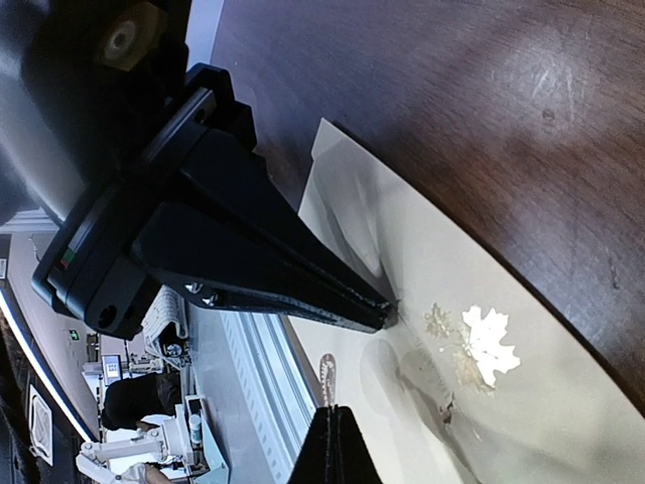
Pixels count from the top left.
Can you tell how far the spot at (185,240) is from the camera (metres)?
0.089m
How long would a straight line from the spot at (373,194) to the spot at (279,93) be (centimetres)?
12.5cm
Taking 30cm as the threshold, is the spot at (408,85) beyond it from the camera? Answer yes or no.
no
